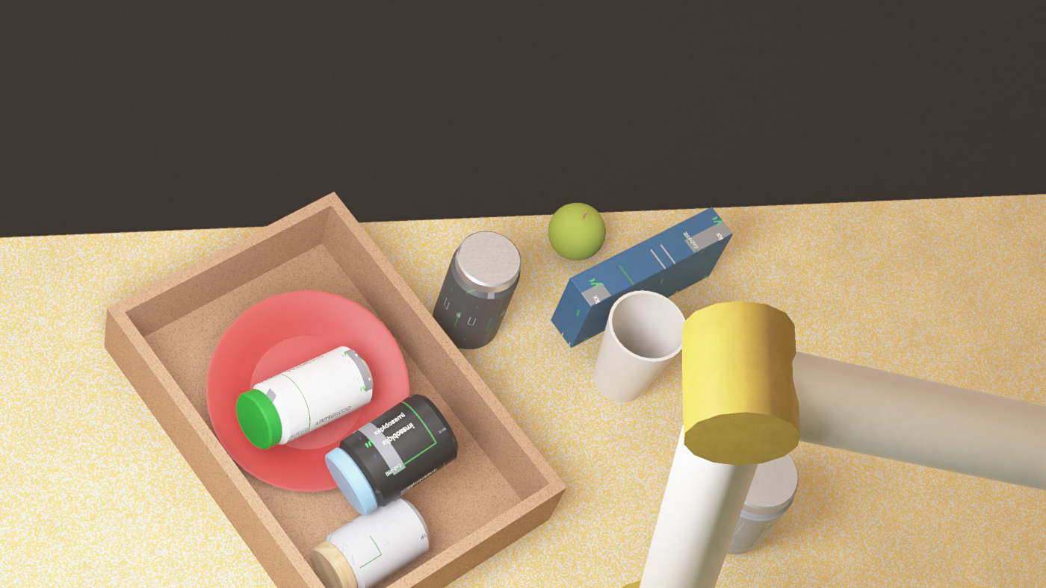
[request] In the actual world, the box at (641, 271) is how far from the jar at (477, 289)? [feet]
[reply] It's about 0.6 ft.
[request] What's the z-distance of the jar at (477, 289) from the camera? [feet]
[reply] I'd estimate 6.3 ft.
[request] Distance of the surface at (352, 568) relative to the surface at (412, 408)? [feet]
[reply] I get 0.5 ft.
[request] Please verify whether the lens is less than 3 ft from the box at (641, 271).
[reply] Nope.
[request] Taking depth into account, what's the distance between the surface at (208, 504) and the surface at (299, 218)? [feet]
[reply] 1.0 ft
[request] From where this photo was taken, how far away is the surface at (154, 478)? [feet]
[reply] Around 6.1 ft.
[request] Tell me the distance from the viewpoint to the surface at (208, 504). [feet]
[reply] The camera is 6.1 ft from the surface at (208, 504).
